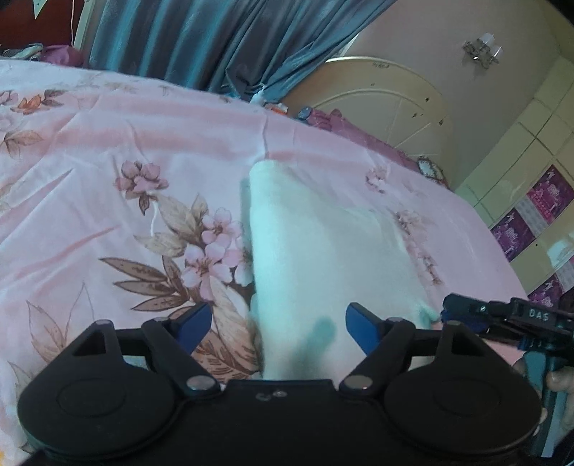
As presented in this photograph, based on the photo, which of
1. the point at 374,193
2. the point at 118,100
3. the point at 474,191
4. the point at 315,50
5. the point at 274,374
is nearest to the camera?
the point at 274,374

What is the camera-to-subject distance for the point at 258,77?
4.146 ft

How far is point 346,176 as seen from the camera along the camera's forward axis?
0.413 m

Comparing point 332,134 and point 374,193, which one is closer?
point 374,193

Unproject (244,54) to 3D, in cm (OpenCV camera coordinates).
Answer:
(-18.7, -97.4, 111.6)

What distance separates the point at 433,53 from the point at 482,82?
616 mm

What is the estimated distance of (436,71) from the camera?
4.352 feet

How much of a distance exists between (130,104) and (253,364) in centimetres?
32.2

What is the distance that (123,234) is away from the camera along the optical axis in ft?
0.563

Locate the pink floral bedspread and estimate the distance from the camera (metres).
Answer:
(108, 179), 0.191 metres

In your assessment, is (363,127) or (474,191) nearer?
(363,127)

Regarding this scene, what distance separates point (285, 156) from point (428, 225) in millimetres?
317

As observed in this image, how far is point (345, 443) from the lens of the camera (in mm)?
42

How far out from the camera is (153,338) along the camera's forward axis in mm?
79

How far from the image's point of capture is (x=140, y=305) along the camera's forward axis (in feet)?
0.490

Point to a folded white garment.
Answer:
(323, 251)

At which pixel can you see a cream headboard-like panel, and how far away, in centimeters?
(387,104), 150.1 centimeters

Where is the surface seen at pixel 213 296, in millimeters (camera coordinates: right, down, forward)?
(-47, 37, 181)

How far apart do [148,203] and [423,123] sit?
204.3cm

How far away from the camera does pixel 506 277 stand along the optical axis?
56.7 cm
